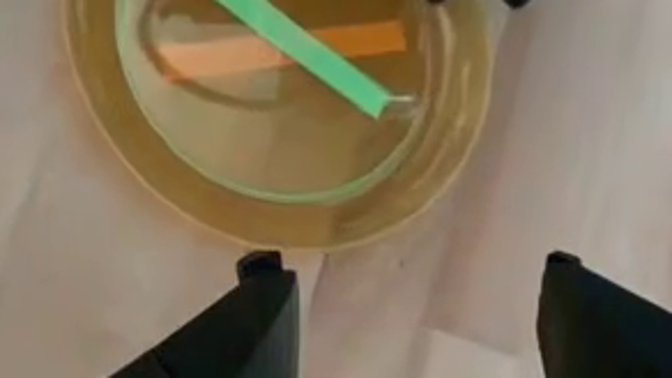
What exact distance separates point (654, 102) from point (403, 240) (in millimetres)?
155

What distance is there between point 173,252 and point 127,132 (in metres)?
0.041

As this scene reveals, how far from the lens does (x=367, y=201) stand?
27.6 centimetres

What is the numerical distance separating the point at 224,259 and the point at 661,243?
0.207m

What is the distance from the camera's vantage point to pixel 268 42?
265mm

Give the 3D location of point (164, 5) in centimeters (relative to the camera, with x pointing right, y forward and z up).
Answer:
(-5.8, 25.0, 6.2)

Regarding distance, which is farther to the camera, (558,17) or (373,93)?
(558,17)

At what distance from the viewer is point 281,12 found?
0.880 ft

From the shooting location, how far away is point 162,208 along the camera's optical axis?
243mm

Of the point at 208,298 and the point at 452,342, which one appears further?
the point at 452,342

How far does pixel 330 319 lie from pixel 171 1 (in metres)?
0.122

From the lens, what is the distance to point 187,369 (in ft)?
0.234

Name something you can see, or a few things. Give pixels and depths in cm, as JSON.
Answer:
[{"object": "small translucent plates", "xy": [284, 134], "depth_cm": 26.4}]

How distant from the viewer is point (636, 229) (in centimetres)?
33.3

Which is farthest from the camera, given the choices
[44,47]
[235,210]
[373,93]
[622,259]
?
[622,259]

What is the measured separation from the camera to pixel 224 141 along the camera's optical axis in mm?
254

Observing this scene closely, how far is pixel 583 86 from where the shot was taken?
32.9 cm

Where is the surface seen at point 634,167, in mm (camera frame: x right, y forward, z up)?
(137, 337, 10)
